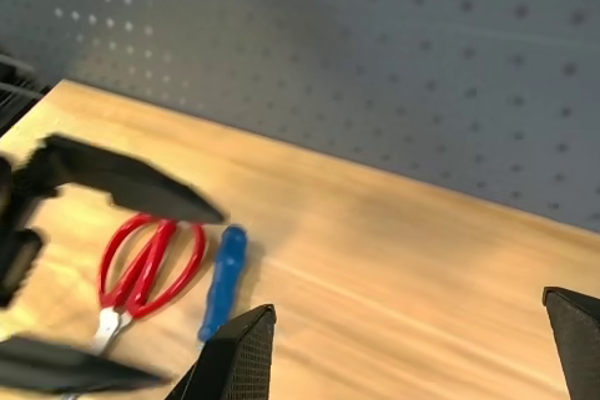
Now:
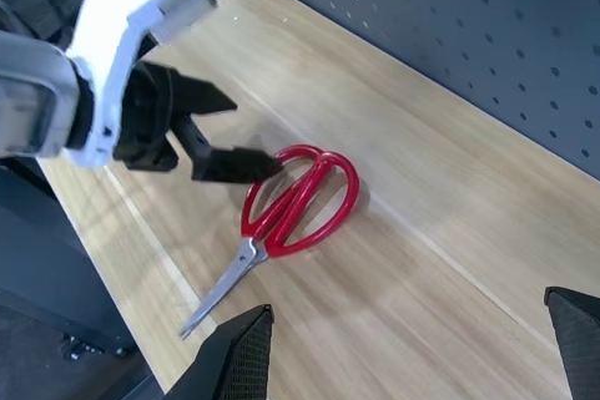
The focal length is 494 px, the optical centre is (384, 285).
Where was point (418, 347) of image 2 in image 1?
[291, 353]
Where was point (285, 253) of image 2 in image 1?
[148, 312]
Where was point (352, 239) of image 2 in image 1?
[210, 282]
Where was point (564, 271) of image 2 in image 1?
[396, 253]
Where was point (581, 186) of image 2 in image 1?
[393, 185]
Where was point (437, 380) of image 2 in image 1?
[314, 376]
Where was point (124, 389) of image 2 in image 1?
out of view
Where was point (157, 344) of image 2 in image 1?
out of view
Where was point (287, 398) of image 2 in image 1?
out of view
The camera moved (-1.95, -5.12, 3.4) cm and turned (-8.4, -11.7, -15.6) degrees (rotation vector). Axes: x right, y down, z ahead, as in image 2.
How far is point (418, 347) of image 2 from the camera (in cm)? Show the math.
Match in image 1: (291, 353)
Lens distortion: small
With the camera's turn undone = (291, 353) rotated by (8.4, 11.7, 15.6) degrees = (387, 267)
Disparity in y = 267 − 347 = -80 px
Pixels from centre = 267 − 285 = -18 px
Depth = (focal length × move down − pixels from centre × move ahead) / disparity = (494 × (-5.12) − (-18) × 3.4) / (-80) = (-2529.28 − (-61.2)) / (-80) = -2468.08 / (-80) = 30.9 cm
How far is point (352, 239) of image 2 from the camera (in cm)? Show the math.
Match in image 1: (210, 282)
Lens distortion: small
With the camera's turn undone = (210, 282) rotated by (8.4, 11.7, 15.6) degrees = (331, 179)
Disparity in y = 179 − 239 = -60 px
Pixels from centre = 179 − 285 = -106 px
Depth = (focal length × move down − pixels from centre × move ahead) / disparity = (494 × (-5.12) − (-106) × 3.4) / (-60) = (-2529.28 − (-360.4)) / (-60) = -2168.88 / (-60) = 36.1 cm
